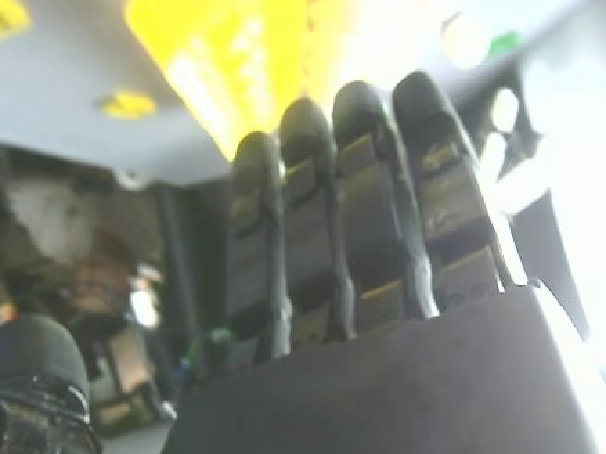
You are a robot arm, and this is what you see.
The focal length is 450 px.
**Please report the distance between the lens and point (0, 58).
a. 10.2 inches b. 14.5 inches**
a.

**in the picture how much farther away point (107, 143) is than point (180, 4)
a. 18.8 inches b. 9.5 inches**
b.

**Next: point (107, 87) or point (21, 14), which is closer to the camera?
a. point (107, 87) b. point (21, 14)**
b.

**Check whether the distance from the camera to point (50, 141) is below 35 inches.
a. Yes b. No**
a.

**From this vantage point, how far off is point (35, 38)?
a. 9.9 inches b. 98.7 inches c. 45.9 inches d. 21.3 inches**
a.

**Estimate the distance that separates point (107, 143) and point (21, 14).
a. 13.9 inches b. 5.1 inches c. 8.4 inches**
c.

